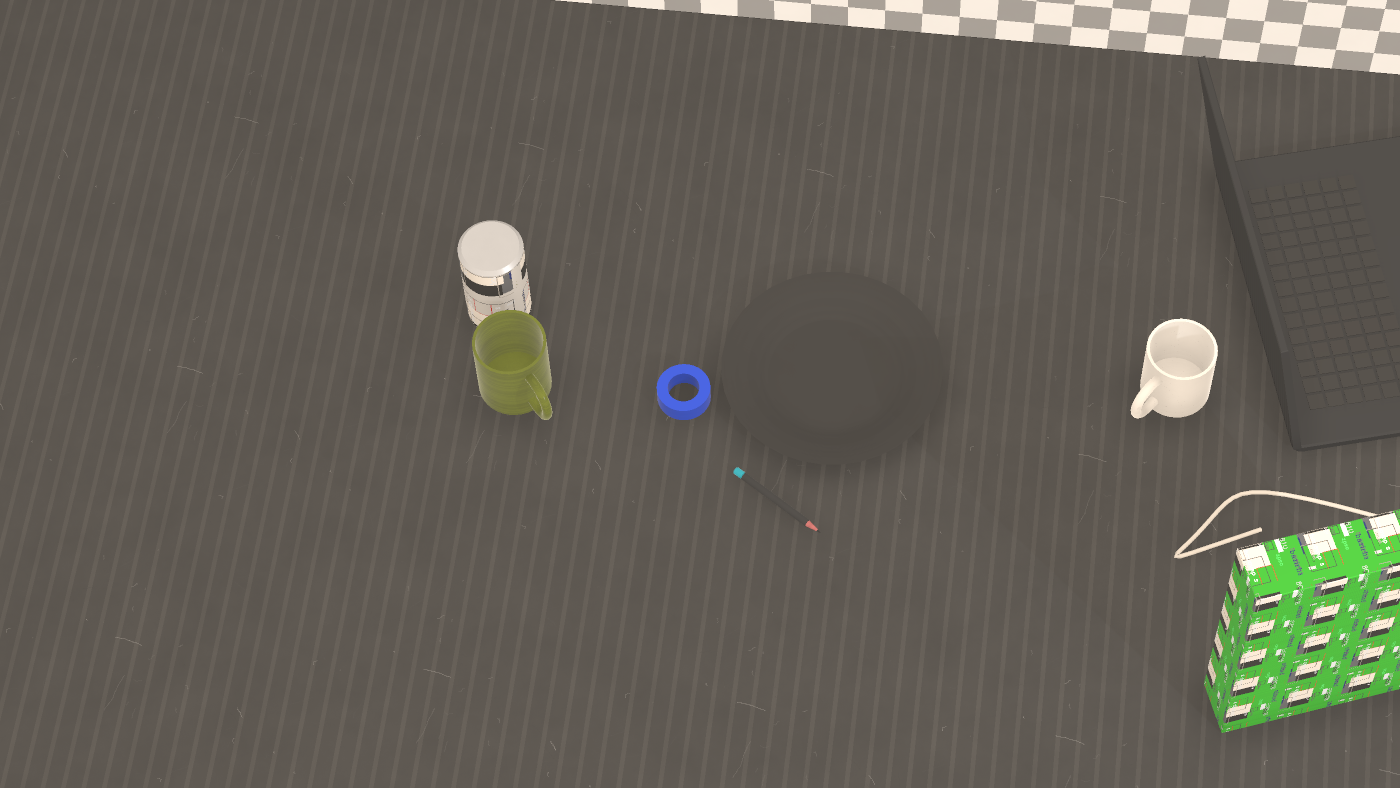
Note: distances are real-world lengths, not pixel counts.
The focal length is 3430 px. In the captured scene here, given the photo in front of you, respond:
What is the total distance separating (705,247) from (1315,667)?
0.786m

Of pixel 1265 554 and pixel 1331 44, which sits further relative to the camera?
pixel 1331 44

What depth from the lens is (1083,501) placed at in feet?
11.145

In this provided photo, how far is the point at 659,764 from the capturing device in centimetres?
327.3

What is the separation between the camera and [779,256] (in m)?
3.544

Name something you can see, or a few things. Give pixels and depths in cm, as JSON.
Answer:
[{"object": "can", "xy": [493, 270], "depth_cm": 340.3}]

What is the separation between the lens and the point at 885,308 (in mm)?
3495

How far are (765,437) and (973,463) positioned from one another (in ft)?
0.686

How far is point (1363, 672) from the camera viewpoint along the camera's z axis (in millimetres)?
3228

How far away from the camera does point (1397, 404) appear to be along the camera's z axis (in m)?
3.427

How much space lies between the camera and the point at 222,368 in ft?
11.475

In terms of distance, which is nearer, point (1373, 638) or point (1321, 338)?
point (1373, 638)

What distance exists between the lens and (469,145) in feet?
11.880

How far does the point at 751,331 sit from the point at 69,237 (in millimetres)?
723

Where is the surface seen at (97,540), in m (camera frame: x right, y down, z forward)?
(-0.598, 0.145, 3.406)

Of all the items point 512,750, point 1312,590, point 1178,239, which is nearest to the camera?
point 1312,590

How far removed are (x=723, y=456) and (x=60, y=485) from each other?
66.5cm

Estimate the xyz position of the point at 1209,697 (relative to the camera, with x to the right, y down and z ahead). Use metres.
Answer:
(0.488, 0.291, 3.287)
